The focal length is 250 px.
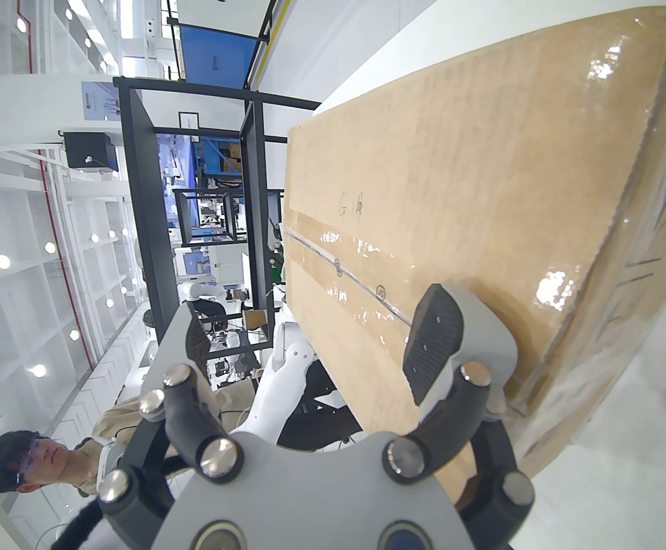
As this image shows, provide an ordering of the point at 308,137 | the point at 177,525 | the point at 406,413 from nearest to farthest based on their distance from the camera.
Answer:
the point at 177,525, the point at 406,413, the point at 308,137

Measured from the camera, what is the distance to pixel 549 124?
0.234 ft

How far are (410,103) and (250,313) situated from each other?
2.832 ft

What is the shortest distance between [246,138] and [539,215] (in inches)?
38.56

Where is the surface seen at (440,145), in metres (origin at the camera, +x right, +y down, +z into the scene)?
(0.048, -0.056, 0.105)

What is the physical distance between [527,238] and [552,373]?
0.151 feet

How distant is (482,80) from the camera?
89 millimetres

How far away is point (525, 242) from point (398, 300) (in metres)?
0.074

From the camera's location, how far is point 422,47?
0.949 ft

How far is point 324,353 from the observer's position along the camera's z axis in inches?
9.87

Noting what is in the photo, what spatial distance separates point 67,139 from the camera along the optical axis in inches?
95.71

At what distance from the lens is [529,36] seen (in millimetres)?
72

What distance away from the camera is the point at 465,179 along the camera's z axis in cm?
9.6

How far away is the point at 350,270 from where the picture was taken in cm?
18.6

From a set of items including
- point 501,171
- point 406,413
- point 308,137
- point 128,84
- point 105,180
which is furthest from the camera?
point 105,180

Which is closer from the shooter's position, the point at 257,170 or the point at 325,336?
the point at 325,336

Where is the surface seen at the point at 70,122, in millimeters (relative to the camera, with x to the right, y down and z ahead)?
(-2747, -1634, 2377)

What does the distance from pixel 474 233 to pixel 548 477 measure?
278 millimetres

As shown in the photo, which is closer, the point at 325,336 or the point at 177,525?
the point at 177,525

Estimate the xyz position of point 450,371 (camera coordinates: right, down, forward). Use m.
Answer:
(0.036, 0.029, 0.073)

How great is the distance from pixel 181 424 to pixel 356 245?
138 millimetres

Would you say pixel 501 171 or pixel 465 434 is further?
pixel 501 171

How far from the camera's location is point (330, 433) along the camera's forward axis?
94.4 cm
